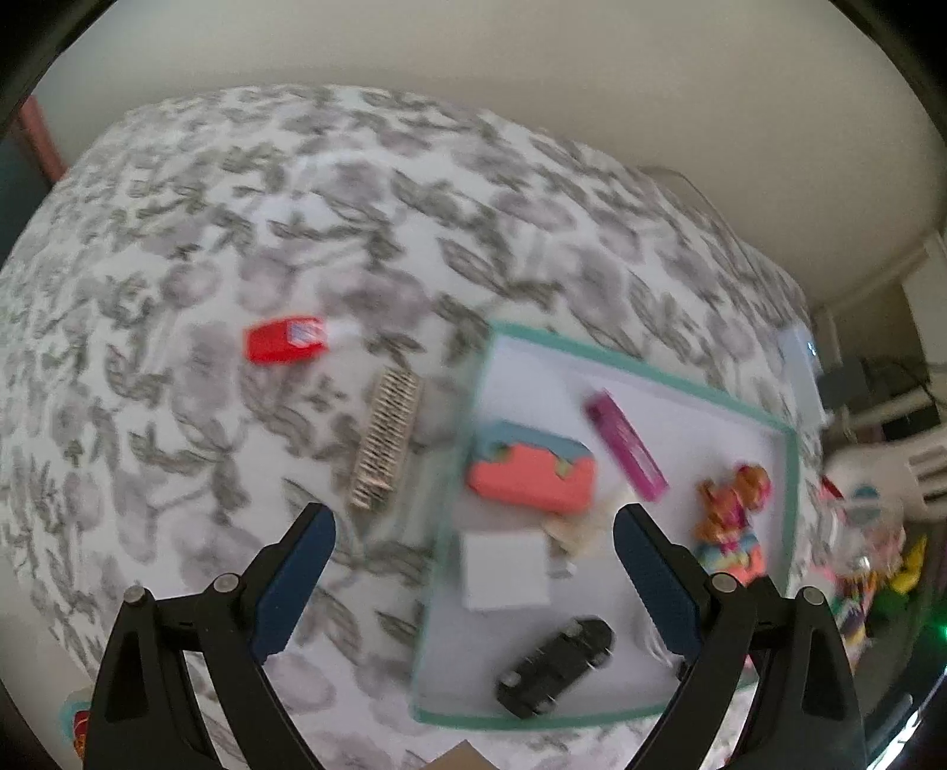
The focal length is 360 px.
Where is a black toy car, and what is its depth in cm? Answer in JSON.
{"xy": [527, 690], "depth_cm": 15.5}
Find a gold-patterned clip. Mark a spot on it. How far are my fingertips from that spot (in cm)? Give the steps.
Where the fingertips would meet: pixel (471, 501), depth ~ 13.1 cm
Gold-patterned clip: pixel (383, 450), depth ~ 19.4 cm
Forward = object depth - fingertip depth = 19.4 - 13.1 = 6.3 cm
Right of the fingertips ~ -4.8 cm
Down from the fingertips ~ -1.1 cm
Straight-line distance = sqrt(forward**2 + right**2 + down**2) = sqrt(6.3**2 + (-4.8)**2 + (-1.1)**2) = 8.0 cm
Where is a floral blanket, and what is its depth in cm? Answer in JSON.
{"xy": [537, 228], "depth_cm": 26.3}
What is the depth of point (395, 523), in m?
0.197
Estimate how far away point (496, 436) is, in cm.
19.8
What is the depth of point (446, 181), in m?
0.269
